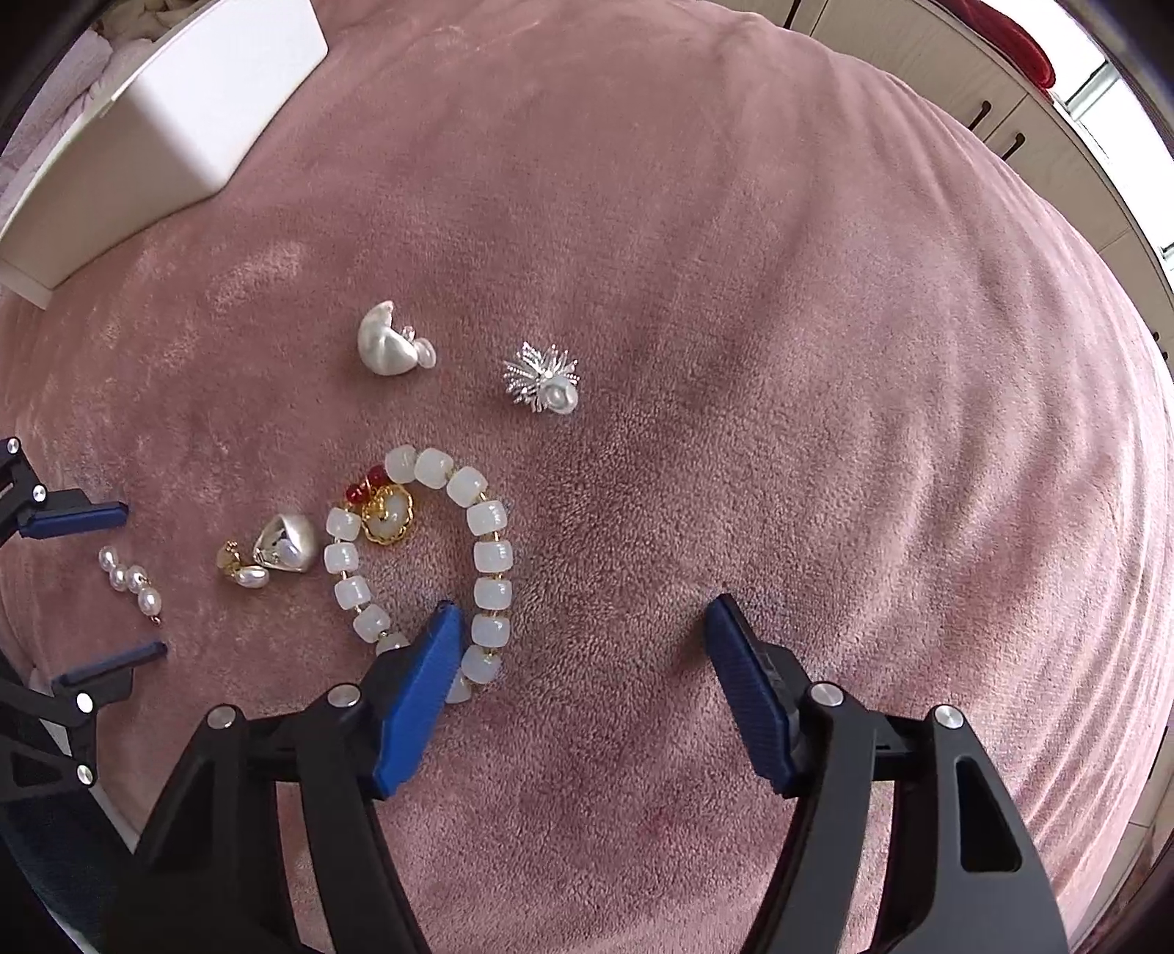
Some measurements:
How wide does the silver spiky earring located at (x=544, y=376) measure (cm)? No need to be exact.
Close to 2 cm.
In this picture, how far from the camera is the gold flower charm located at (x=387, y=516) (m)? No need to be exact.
Around 0.12 m.
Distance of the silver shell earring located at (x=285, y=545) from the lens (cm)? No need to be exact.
Looks like 11 cm.
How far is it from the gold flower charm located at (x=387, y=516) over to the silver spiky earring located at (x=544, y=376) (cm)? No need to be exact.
Just about 6 cm.
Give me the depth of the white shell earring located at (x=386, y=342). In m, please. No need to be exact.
Around 0.12 m.
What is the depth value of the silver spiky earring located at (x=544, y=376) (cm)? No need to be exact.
Close to 12 cm.
